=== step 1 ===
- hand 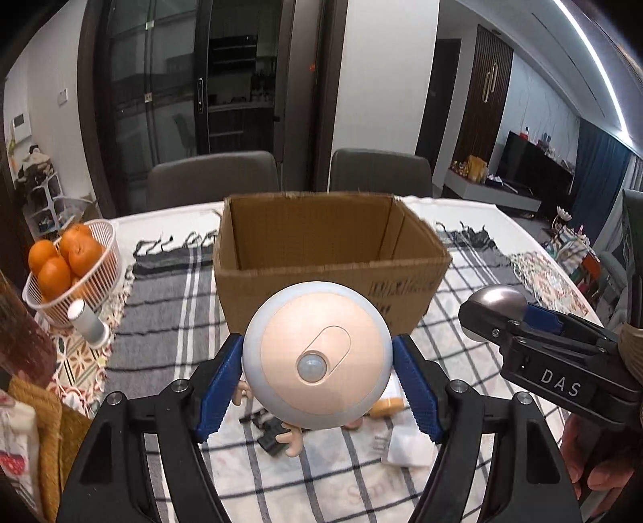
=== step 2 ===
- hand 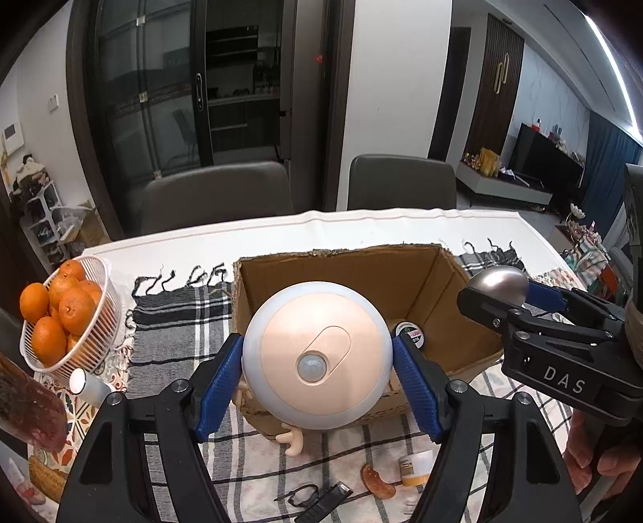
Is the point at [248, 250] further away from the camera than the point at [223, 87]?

no

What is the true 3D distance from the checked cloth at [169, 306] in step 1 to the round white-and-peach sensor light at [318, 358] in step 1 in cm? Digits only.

33.0

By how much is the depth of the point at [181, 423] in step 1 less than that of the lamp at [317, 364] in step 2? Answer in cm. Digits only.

4.3

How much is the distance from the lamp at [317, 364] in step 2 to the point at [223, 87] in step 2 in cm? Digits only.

357.4

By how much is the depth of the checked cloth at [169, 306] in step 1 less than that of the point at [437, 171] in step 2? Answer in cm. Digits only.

30.5

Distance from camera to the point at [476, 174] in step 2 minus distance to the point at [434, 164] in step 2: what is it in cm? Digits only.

139.0

